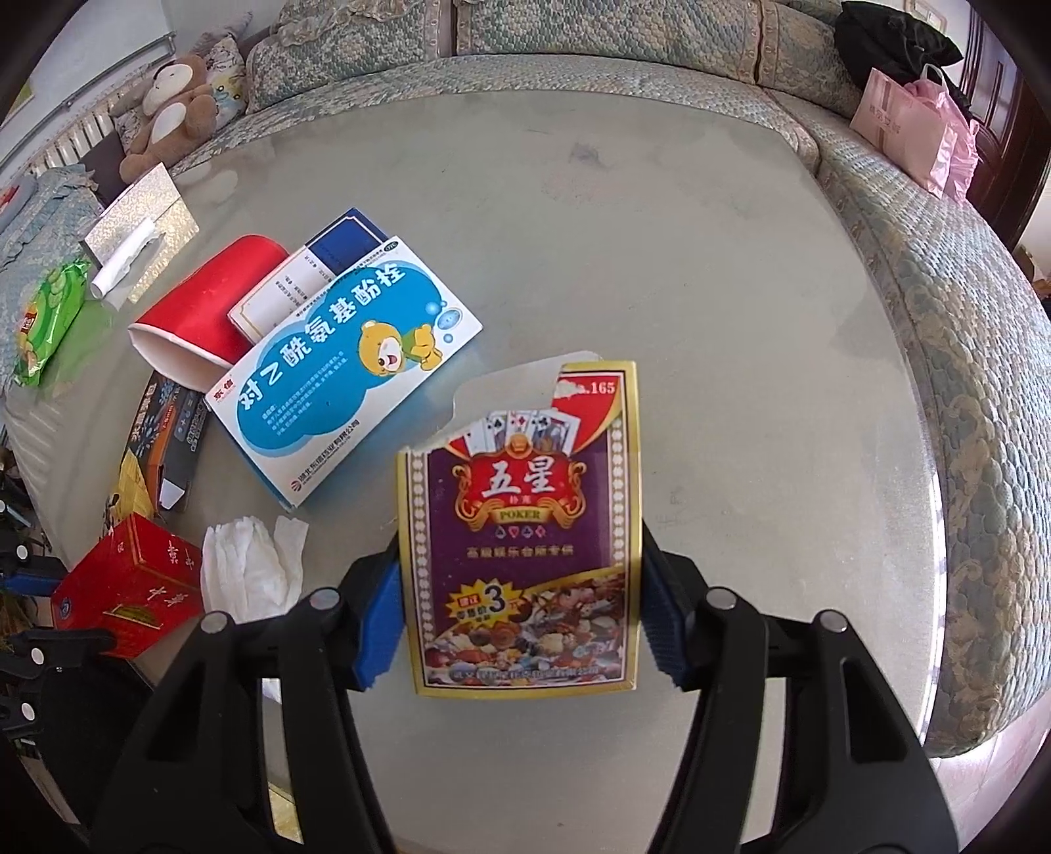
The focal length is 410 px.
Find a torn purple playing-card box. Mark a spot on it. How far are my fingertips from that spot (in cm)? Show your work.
Where the fingertips would meet: at (529, 533), depth ≈ 12.9 cm
Torn purple playing-card box: at (526, 526), depth ≈ 9.1 cm
Ahead = object depth - fingertip depth = 9.1 - 12.9 = -3.8 cm
Right of the fingertips ≈ -0.1 cm
Down from the fingertips ≈ -1.3 cm
Straight-line distance = √(ahead² + right² + down²) = √((-3.8)² + (-0.1)² + (-1.3)²) = 4.0 cm
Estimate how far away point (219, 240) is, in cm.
28.0
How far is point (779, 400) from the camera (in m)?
0.161
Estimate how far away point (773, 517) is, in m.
0.136
